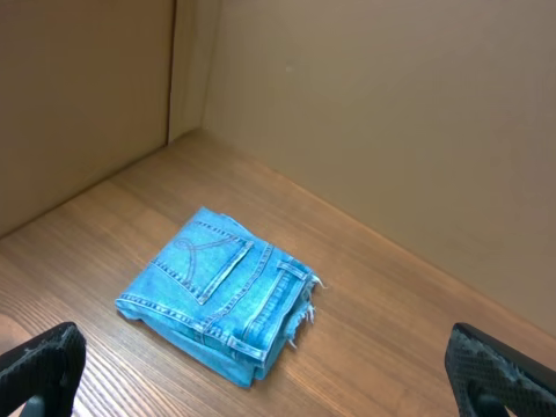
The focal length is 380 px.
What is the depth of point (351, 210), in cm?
79.2
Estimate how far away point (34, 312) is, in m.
0.512
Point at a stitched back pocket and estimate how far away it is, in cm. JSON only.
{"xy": [204, 253], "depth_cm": 59.1}
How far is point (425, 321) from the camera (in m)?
0.654
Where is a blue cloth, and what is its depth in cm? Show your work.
Pixel: (219, 293)
Edges: (159, 255), (292, 340)
Apparent size = √((292 - 159)² + (340 - 255)²) = 158 px
Actual size ≈ 23.9 cm
Distance = focal length × actual size / apparent size = 380 × 23.9 / 158 = 57.5 cm
